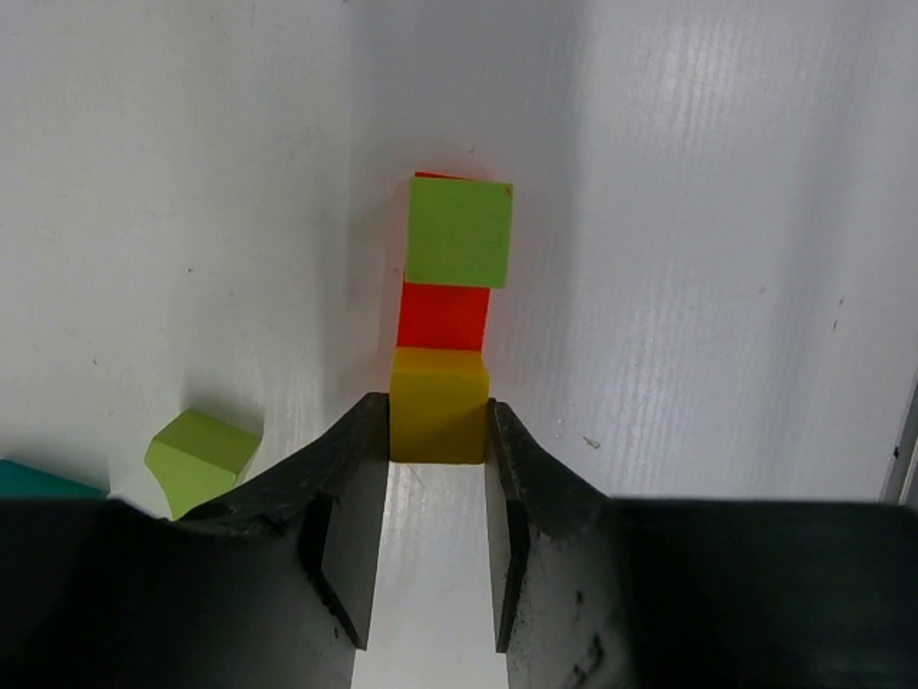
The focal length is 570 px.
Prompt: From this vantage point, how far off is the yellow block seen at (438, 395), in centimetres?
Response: 14.1 cm.

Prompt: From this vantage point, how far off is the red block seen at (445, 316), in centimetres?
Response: 16.1 cm.

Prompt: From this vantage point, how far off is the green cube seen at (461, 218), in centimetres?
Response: 13.0 cm.

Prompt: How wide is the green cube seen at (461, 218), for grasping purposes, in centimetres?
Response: 2.3 cm.

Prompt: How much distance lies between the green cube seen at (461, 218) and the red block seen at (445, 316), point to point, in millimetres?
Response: 37 mm.

